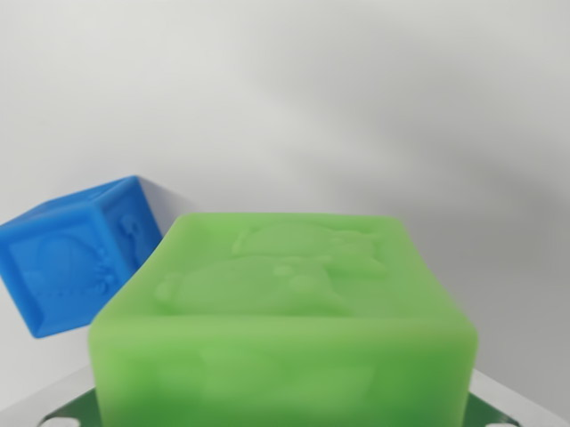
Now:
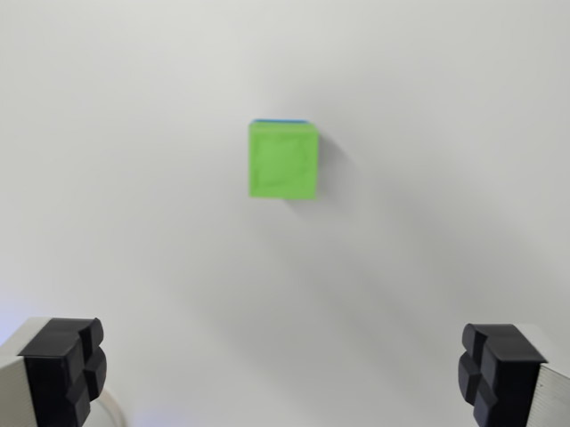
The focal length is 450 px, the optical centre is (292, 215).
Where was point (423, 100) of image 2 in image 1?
[326, 68]
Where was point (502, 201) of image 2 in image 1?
[544, 202]
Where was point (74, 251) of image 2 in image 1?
out of view
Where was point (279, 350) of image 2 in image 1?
out of view
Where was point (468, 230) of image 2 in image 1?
[498, 271]
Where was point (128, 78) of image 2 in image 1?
out of view
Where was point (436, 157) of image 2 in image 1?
[391, 162]
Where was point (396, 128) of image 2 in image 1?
[297, 136]
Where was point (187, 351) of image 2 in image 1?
out of view
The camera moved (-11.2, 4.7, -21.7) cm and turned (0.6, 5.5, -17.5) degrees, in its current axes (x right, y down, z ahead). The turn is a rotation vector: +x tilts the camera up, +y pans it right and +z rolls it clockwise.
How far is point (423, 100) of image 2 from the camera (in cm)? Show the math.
In image 1: (326, 68)
Lens distortion: small
Corrected for the turn = (326, 68) rotated by (-0.6, -5.5, 17.5) degrees = (325, 84)
Parallax in x = 325 - 423 = -98 px
Pixels from centre = 325 - 292 = 33 px
Depth = (focal length * move right - pixels from centre * move ahead) / parallax = (450 * (-11.2) - 33 * (-21.7)) / (-98) = (-5040 - (-716.1)) / (-98) = -4323.9 / (-98) = 44.1 cm
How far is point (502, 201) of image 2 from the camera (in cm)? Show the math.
In image 1: (544, 202)
Lens distortion: small
Corrected for the turn = (544, 202) rotated by (-0.6, -5.5, 17.5) degrees = (483, 274)
Parallax in y = 274 - 201 = 73 px
Pixels from centre = 274 - 215 = 59 px
Depth = (focal length * move down - pixels from centre * move ahead) / parallax = (450 * 4.7 - 59 * (-21.7)) / 73 = (2115 - (-1280.3)) / 73 = 3395.3 / 73 = 46.5 cm
